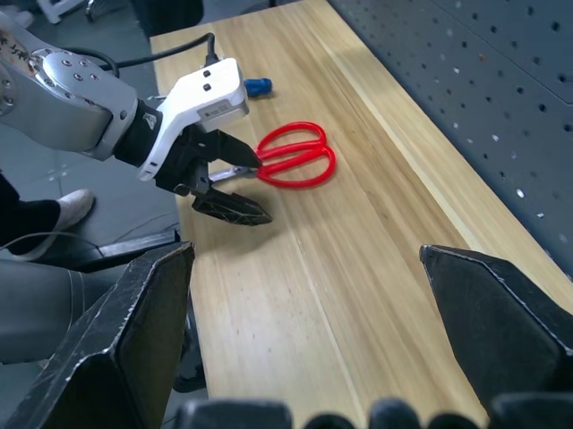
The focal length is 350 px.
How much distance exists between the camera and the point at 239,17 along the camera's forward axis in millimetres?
546

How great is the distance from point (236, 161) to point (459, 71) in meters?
0.23

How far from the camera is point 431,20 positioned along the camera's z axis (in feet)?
1.17

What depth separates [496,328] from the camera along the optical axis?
71 mm

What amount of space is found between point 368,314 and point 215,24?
0.49 meters

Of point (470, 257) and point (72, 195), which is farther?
point (72, 195)

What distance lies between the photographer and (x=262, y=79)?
1.341 feet

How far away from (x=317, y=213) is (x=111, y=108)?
0.18m

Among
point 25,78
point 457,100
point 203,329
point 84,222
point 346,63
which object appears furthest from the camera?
point 84,222

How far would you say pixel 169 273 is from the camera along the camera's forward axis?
81 mm

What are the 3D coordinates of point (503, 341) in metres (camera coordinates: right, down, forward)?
(0.043, 0.025, 0.069)

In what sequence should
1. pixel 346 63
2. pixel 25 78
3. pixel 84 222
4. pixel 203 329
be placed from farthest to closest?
pixel 84 222 → pixel 346 63 → pixel 203 329 → pixel 25 78

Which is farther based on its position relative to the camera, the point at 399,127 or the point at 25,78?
the point at 399,127

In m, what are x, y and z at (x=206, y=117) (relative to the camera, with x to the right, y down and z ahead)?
(-0.055, -0.069, 0.251)

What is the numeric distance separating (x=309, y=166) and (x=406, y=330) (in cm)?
17.3

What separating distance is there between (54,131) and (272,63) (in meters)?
0.30

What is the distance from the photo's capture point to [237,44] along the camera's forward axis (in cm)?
49.6

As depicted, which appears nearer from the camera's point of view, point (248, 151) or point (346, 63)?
point (248, 151)

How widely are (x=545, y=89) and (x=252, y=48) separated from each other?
35.7cm

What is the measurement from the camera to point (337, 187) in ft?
1.09

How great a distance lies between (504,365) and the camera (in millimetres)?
68

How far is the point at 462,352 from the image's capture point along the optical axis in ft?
0.27

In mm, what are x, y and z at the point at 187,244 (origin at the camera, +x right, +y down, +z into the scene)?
(-27, 8, 99)
